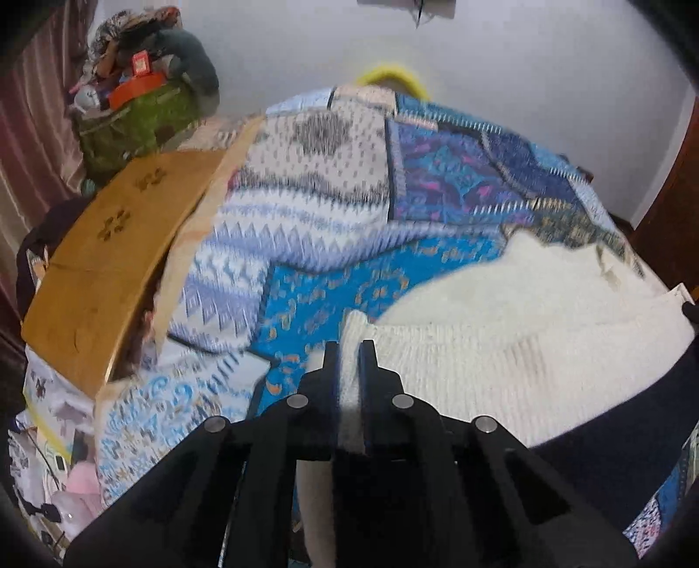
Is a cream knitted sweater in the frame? yes
